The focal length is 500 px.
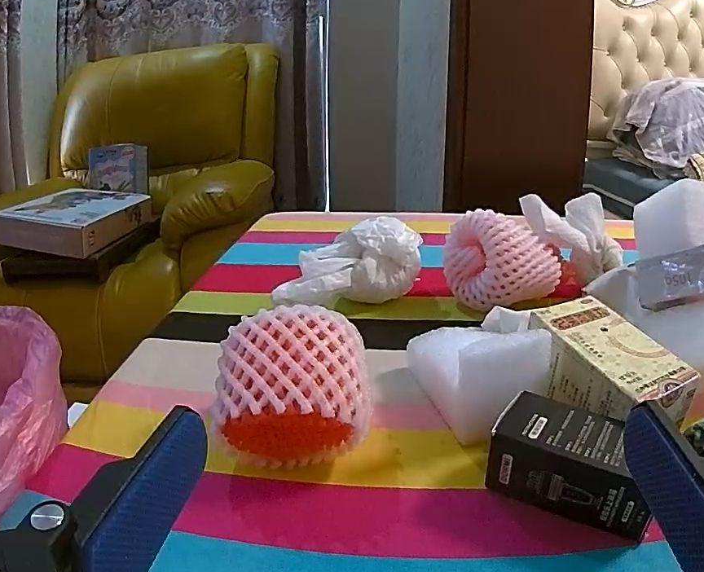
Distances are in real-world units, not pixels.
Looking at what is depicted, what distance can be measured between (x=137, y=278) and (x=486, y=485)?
3.215 feet

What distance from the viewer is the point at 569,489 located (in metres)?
0.198

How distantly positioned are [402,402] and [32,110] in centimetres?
178.1

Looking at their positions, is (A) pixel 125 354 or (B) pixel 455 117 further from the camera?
(A) pixel 125 354

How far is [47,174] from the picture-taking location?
1574 mm

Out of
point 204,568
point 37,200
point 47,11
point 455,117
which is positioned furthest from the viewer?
point 47,11

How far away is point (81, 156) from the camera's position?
4.963ft

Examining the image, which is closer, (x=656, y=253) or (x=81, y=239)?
(x=656, y=253)

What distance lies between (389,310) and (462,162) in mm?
543

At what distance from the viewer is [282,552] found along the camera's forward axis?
0.204 m

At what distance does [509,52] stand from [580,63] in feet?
0.482

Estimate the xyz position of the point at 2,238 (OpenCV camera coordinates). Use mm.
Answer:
(-834, -101, 974)

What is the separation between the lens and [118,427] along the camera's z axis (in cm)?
28.2

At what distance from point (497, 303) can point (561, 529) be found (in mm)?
204

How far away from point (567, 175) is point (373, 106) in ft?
2.918

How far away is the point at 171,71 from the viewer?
1478 mm

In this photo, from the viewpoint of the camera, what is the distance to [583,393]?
24.2cm

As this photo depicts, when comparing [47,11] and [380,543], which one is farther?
[47,11]

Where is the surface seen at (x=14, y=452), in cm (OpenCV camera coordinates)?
(-19.3, 9.3, 22.5)

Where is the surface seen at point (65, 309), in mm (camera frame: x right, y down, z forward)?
(-642, 55, 988)

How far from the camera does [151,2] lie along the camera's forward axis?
1.628 m

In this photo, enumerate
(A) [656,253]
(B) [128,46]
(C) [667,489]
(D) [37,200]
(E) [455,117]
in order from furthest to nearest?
(B) [128,46] → (D) [37,200] → (E) [455,117] → (A) [656,253] → (C) [667,489]

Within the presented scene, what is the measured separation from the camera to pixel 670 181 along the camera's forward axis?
146.0cm
